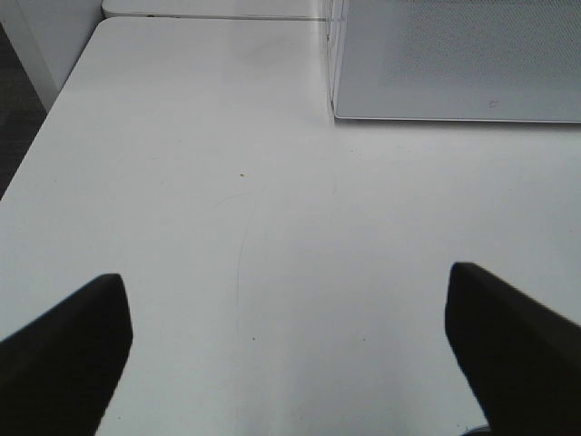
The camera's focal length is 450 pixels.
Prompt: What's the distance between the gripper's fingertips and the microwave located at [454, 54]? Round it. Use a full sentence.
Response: Measured from the fingertips, the microwave located at [454, 54] is 16 inches away.

